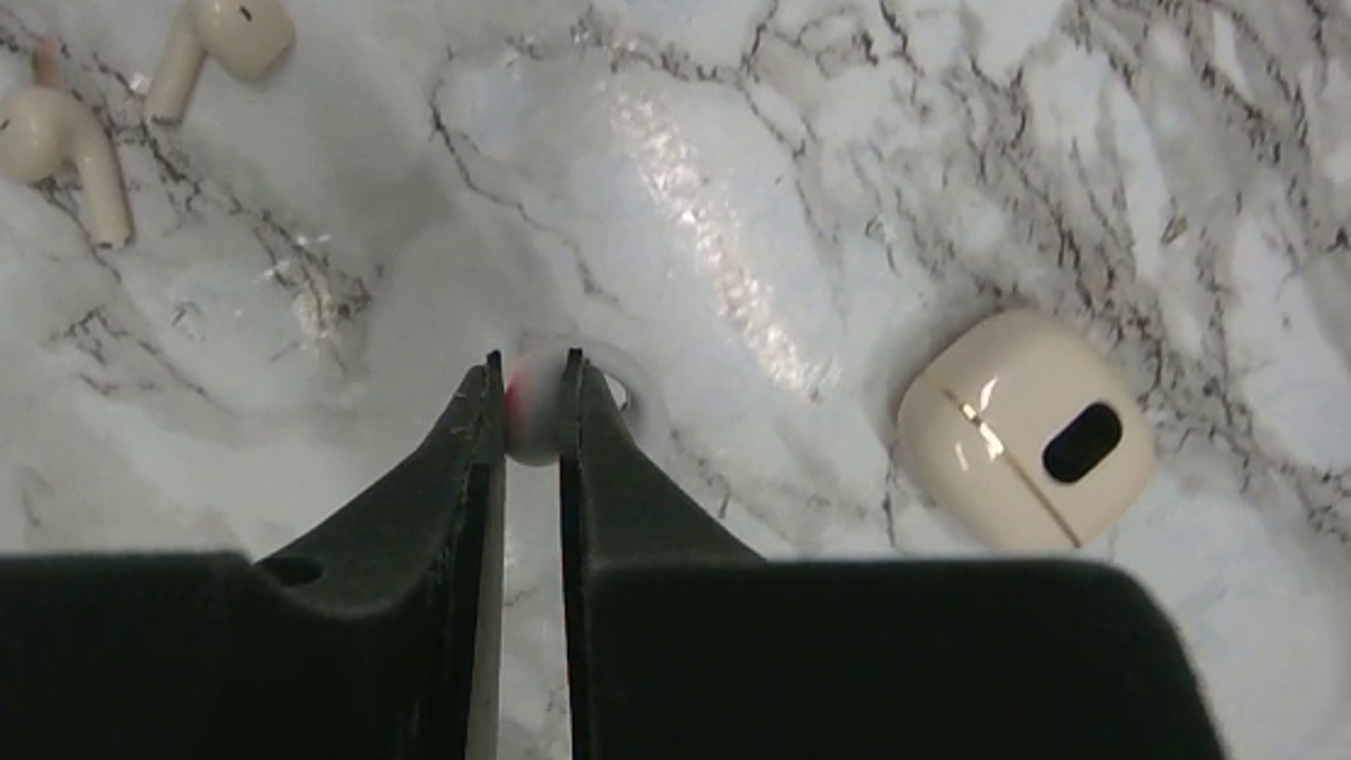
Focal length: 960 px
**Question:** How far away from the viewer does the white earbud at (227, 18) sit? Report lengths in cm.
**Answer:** 15.9

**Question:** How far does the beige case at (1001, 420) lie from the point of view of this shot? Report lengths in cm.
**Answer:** 18.9

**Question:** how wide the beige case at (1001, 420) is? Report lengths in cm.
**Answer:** 5.0

